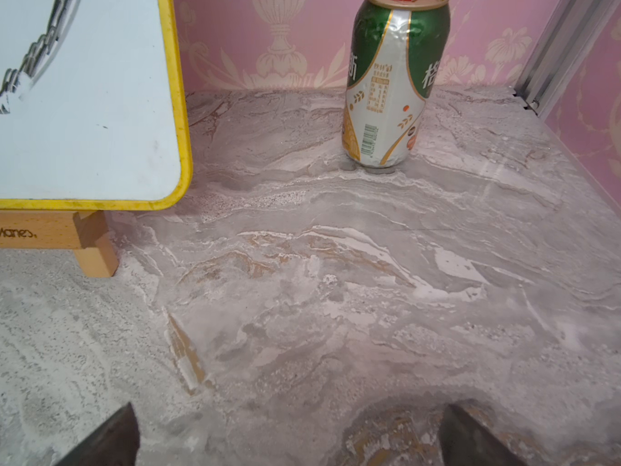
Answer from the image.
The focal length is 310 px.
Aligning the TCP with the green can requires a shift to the right.
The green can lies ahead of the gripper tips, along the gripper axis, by 177 mm.
